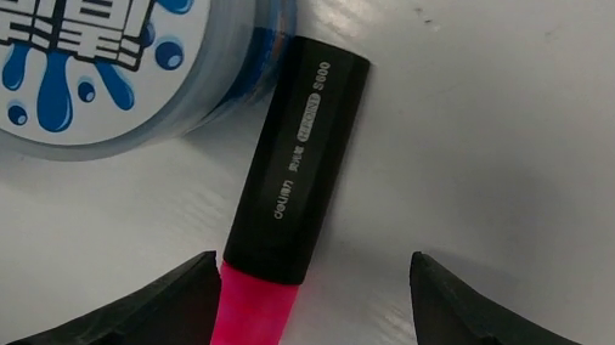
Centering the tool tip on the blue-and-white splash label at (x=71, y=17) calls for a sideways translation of 1.5 in left.
